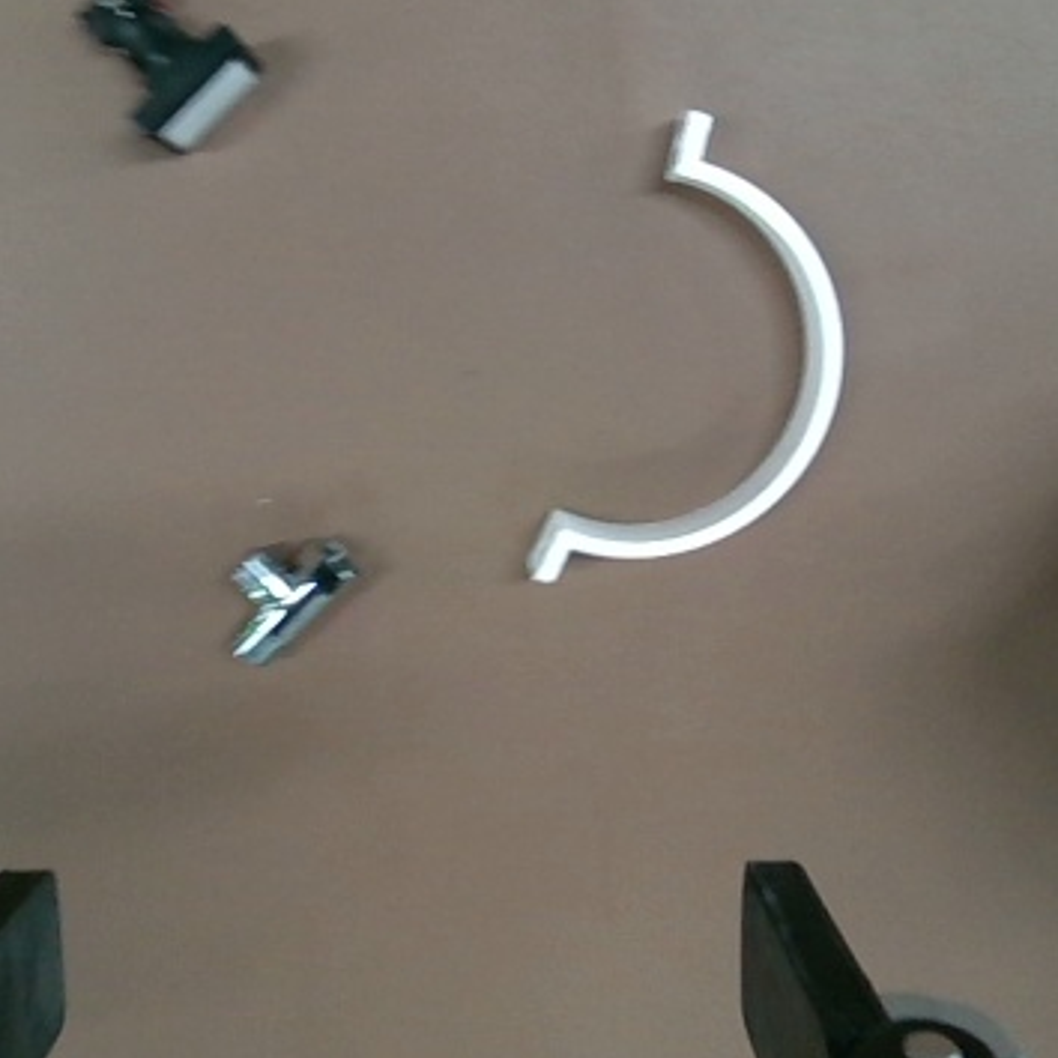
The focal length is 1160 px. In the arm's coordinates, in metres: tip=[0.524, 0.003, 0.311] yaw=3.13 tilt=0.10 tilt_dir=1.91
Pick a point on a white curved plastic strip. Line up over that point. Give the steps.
White curved plastic strip: at (569, 533)
Where the gripper would land: (430, 468)
Offset right in the image ≈ 0.055 m
Offset up in the image ≈ -0.024 m
Image right, in the arm's axes = (cos(yaw), sin(yaw)) = (cos(3.13), sin(3.13)) = (-1.000, 0.012)
Image up, in the arm's axes = (-sin(yaw), cos(yaw)) = (-0.012, -1.000)
Move = offset right × image right + offset up × image up = 0.055 × (-1.000, 0.012) + (-0.024) × (-0.012, -1.000) = (-0.055, 0.025) m
New position = tip + move = (0.524, 0.003) + (-0.055, 0.025) = (0.469, 0.028) m
Distance to move = √((-0.055)² + 0.025²) = 0.060 m
Already lined up (within 0.02 m)? 0.060 ≥ 0.02, so no
